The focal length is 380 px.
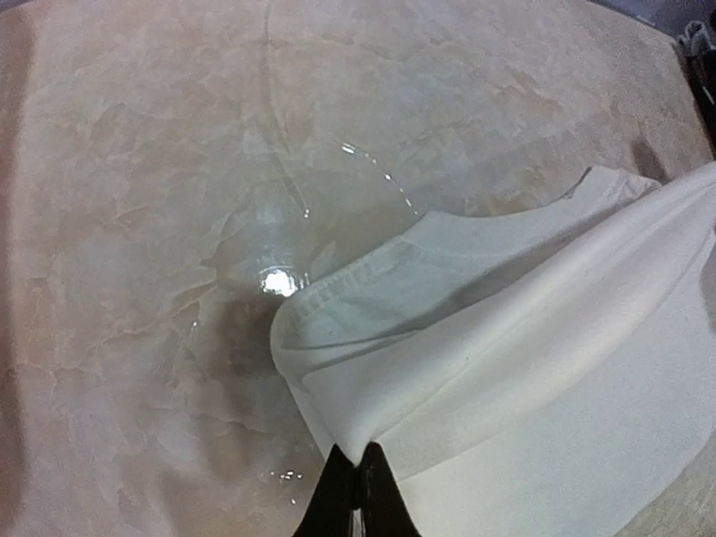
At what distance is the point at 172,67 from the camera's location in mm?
167

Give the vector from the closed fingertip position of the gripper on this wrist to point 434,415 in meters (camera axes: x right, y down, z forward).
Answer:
(0.036, 0.017, 0.070)

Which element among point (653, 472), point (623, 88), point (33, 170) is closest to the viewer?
point (33, 170)

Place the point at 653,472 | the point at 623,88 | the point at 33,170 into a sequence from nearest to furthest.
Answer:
the point at 33,170
the point at 653,472
the point at 623,88

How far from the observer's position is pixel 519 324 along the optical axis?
179 millimetres

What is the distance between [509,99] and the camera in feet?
0.69

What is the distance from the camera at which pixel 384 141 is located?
0.19m

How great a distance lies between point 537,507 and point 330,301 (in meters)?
0.17

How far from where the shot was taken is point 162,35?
168 mm

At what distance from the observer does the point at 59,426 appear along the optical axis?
13.3 centimetres

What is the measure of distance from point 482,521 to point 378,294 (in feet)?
0.45

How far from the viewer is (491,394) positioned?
0.17 meters

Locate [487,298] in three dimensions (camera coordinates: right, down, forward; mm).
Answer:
(66, 18, 182)

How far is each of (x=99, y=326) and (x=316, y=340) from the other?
10.2cm

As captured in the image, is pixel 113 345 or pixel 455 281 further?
pixel 455 281

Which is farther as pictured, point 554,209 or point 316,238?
point 554,209

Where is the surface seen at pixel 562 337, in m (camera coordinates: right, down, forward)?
(0.111, 0.040, 0.181)

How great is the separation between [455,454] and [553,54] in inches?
10.84

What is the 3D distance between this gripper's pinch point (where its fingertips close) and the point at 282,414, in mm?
76

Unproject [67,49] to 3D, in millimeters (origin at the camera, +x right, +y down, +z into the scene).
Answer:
(-168, -124, 154)

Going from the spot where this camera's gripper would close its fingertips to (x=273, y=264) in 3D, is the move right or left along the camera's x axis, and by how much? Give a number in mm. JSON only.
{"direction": "left", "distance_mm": 37}

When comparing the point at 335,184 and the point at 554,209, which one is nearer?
the point at 335,184

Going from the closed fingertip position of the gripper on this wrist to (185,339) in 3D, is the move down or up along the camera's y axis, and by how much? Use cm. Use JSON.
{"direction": "up", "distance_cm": 1.9}

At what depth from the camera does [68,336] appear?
14.1cm

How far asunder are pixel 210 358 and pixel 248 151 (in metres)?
0.10

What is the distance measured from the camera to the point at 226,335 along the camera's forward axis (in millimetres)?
159

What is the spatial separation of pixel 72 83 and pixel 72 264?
0.335 feet
